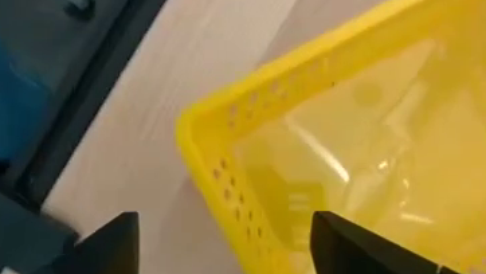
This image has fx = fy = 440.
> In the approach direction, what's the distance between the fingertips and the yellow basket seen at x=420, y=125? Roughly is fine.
About 72 millimeters
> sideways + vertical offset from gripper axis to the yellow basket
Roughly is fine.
83 millimeters to the right and 5 millimeters up
